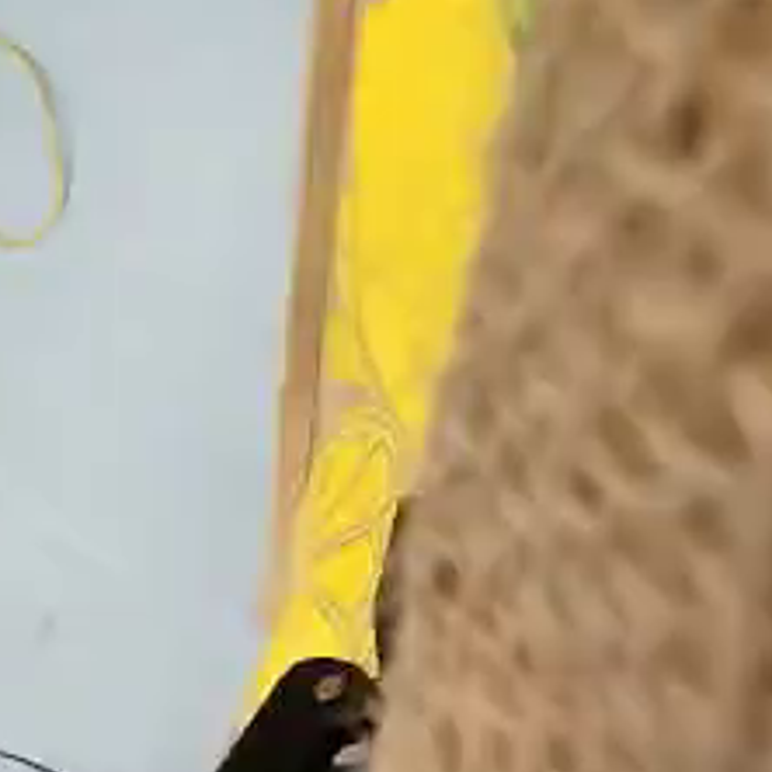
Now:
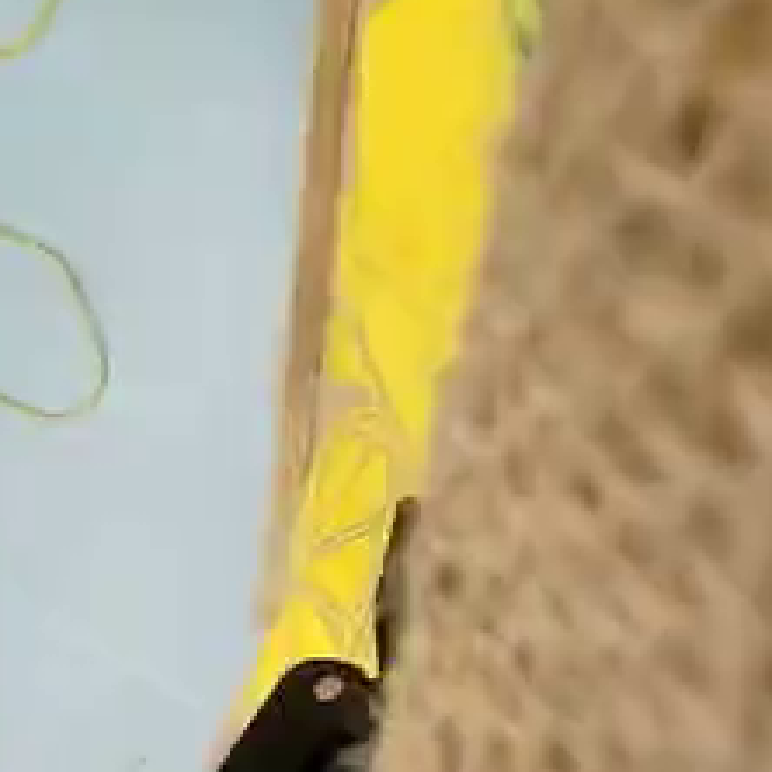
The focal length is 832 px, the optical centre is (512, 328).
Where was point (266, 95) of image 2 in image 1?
out of view
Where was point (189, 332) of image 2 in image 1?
[168, 169]
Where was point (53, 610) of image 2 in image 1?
out of view
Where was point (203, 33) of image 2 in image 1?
out of view
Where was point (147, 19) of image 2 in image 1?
out of view
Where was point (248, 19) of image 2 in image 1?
out of view
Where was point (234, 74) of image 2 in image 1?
out of view
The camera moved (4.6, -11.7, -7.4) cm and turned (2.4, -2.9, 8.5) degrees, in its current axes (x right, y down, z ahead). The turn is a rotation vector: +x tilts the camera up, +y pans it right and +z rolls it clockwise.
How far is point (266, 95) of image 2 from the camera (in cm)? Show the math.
Match in image 1: out of view, so can't triangulate
Depth by eye ≈ 118.5 cm
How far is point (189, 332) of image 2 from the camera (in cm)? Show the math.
Match in image 1: (168, 169)
Lens distortion: small
Corrected for the turn = (168, 169) rotated by (-2.4, 2.9, -8.5) degrees = (202, 256)
Parallax in y = 256 − 332 = -76 px
Pixels from centre = 256 − 328 = -72 px
Depth = (focal length × move down − pixels from centre × move ahead) ÷ parallax = (832 × (-11.7) − (-72) × (-7.4)) ÷ (-76) = (-9734.4 − 532.8) ÷ (-76) = -10267.2 ÷ (-76) = 135.1 cm
